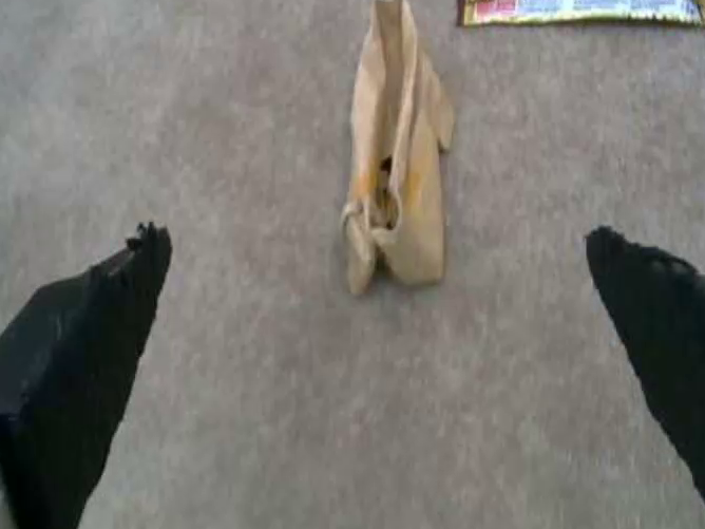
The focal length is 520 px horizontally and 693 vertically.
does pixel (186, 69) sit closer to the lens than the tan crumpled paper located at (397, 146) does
No
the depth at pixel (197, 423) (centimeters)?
Approximately 35 cm
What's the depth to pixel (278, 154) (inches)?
Approximately 17 in
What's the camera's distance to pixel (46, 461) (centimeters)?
Approximately 8 cm
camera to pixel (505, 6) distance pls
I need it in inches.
Approximately 18 in
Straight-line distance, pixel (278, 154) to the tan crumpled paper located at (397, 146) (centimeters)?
Approximately 12 cm
